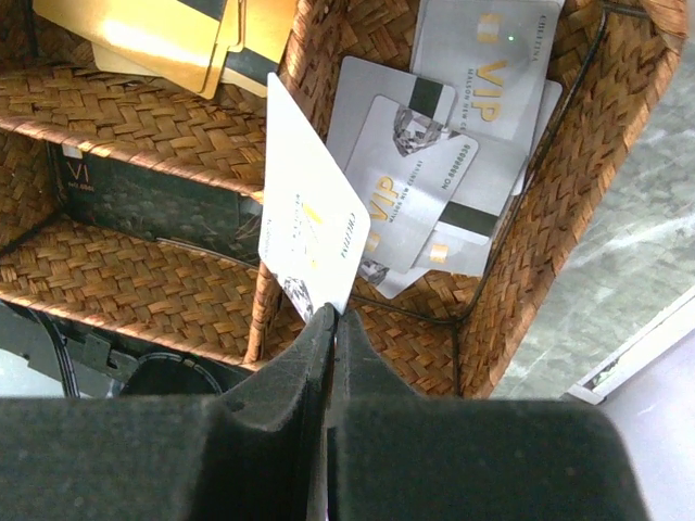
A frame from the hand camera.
[request] What's the depth to the basket at (550, 239), in millimetres?
[reply] The camera sees the basket at (550, 239) at a depth of 183 mm.
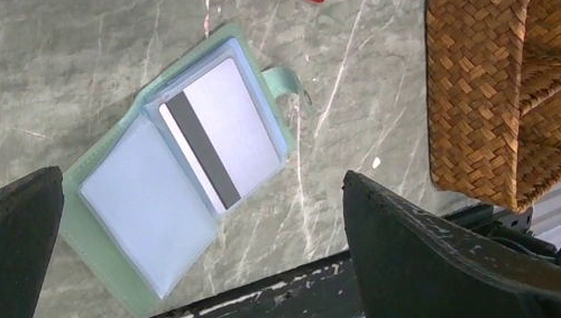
[request] What's the depth to the point at (284, 176), in millimetres?
[reply] The camera sees the point at (284, 176) at a depth of 358 mm.
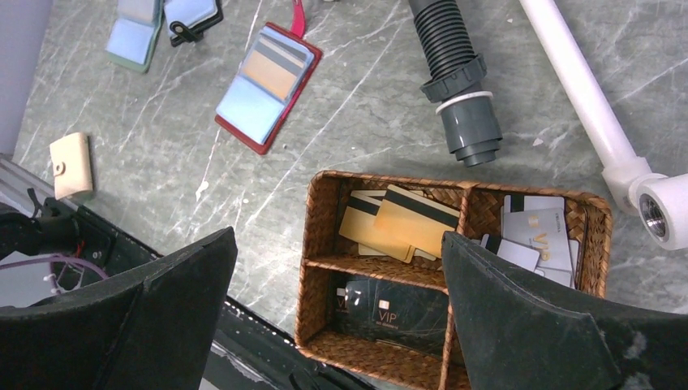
[request] What's the depth to the point at (493, 352), in millimetres?
[reply] The camera sees the point at (493, 352) at a depth of 95 mm.
